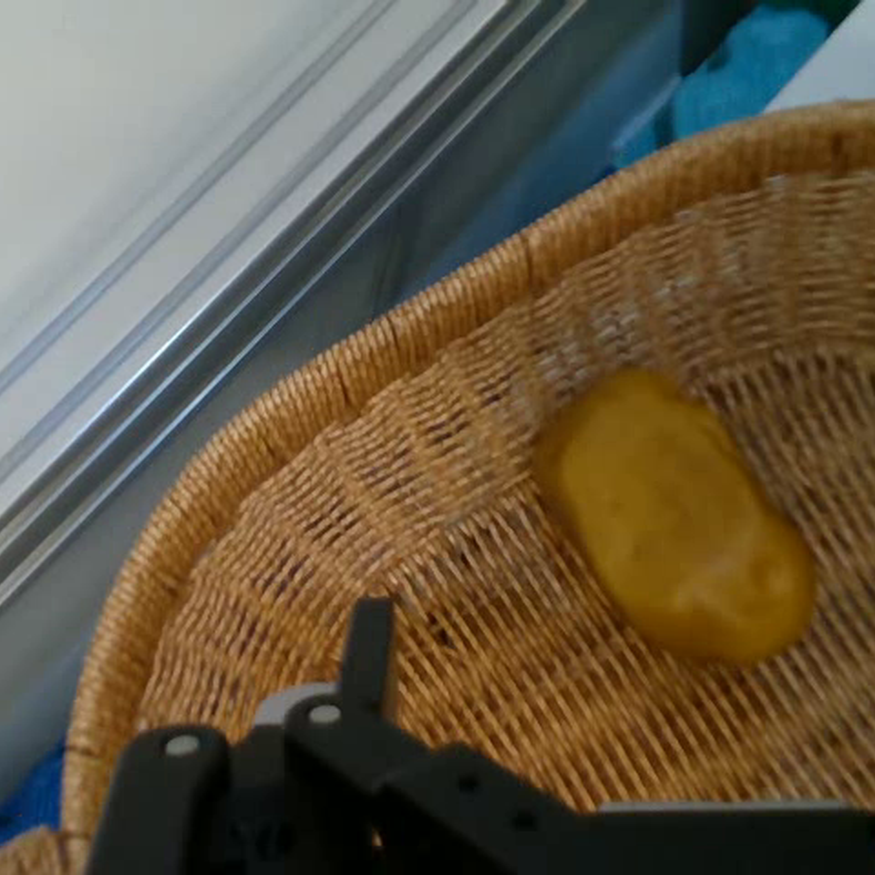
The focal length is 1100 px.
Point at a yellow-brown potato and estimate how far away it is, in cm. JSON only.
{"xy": [675, 518], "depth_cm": 31.2}
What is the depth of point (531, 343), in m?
0.342
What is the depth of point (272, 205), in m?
0.457
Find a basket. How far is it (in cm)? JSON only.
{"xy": [392, 356], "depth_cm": 31.8}
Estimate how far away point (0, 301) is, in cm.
45.0
